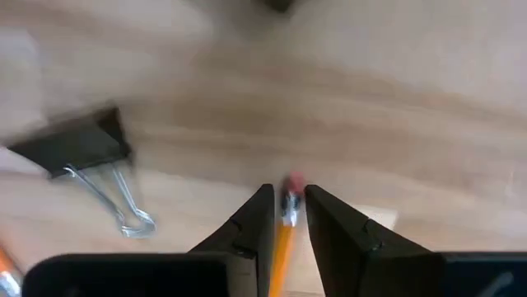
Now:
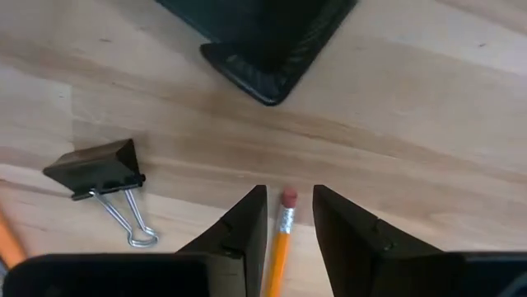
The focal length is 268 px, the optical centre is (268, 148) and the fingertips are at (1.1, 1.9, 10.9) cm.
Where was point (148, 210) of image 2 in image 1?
[140, 190]
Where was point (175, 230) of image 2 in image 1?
[173, 212]
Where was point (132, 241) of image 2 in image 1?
[124, 227]
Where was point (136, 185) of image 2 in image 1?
[120, 156]
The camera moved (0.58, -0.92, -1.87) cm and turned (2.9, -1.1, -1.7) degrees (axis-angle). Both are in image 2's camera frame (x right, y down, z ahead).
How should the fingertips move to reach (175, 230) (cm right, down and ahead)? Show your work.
In image 1: (173, 212)
Lens distortion: small
Corrected for the turn = (173, 212) rotated by (-2.9, 1.1, 1.7) degrees = (175, 223)
Shift in y = 223 - 230 = -7 px, too small to triangulate
Estimated depth ~ 13.2 cm
Right of the camera = (x - centre x) * depth / focal length = (175 - 268) * 13.2 / 268 = -4.6 cm
Down from the camera = (y - centre y) * depth / focal length = (230 - 148) * 13.2 / 268 = 4.0 cm
From the fingertips = (right, down, depth) - fingertips = (-4.6, 4.0, 13.2) - (1.1, 1.9, 10.9) = (-5.7, 2.1, 2.3) cm
Between the fingers? no
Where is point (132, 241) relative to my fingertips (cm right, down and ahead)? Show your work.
In image 1: (124, 227)
Lens distortion: small
Corrected for the turn = (124, 227) rotated by (-2.9, 1.1, 1.7) degrees = (126, 237)
Shift in x = 126 - 132 = -6 px, too small to triangulate
Estimated depth ~ 13.5 cm
Right of the camera = (x - centre x) * depth / focal length = (132 - 268) * 13.5 / 268 = -6.9 cm
Down from the camera = (y - centre y) * depth / focal length = (241 - 148) * 13.5 / 268 = 4.7 cm
From the fingertips = (right, down, depth) - fingertips = (-6.9, 4.7, 13.5) - (1.1, 1.9, 10.9) = (-8.0, 2.8, 2.6) cm
Between the fingers? no
